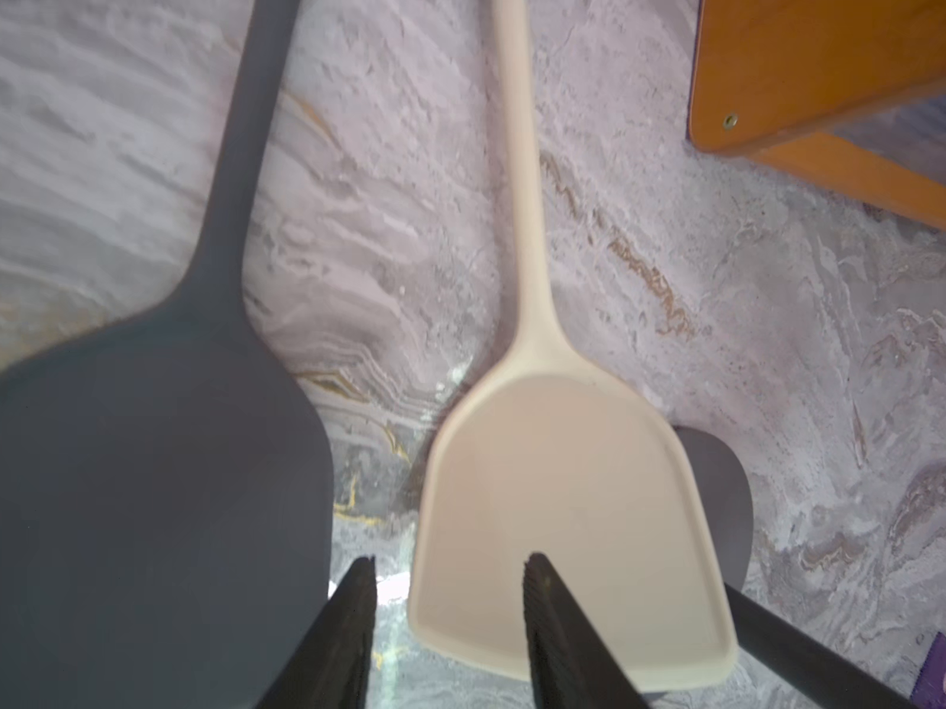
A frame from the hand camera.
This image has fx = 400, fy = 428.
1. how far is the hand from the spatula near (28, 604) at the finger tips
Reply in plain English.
Distance is 11.6 centimetres.
